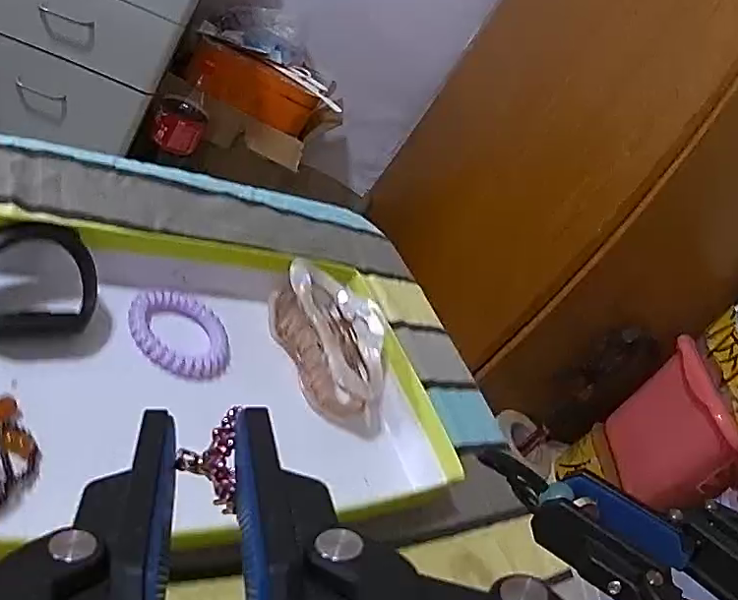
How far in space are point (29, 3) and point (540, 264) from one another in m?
0.91

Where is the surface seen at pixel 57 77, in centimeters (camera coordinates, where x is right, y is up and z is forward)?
(-51.6, 38.7, 88.4)

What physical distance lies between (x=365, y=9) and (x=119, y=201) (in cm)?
118.5

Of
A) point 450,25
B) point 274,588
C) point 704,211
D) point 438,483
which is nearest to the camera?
point 274,588

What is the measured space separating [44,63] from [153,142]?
0.931 ft

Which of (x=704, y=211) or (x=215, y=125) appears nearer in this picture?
(x=704, y=211)

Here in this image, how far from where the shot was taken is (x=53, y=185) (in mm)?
314

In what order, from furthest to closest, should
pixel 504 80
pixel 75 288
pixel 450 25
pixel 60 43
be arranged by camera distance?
pixel 450 25, pixel 504 80, pixel 60 43, pixel 75 288

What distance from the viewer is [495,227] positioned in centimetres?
102.8

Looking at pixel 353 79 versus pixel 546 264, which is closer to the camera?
pixel 546 264

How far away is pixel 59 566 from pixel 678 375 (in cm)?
96.6

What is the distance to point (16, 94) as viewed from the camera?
0.89 metres

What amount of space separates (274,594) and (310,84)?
4.381 feet

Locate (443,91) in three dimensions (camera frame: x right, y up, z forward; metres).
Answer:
(0.202, 0.503, 1.435)

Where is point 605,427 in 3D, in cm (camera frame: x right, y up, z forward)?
(41.1, -21.2, 96.0)

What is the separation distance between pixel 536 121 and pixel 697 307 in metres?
0.42

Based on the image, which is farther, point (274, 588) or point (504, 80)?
point (504, 80)

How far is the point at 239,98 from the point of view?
119.1cm

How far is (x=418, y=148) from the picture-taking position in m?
1.44

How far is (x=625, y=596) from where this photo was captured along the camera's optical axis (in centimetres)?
16.3

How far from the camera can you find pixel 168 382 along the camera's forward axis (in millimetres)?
272

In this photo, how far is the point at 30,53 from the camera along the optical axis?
84.5cm

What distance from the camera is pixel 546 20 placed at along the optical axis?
1086 millimetres
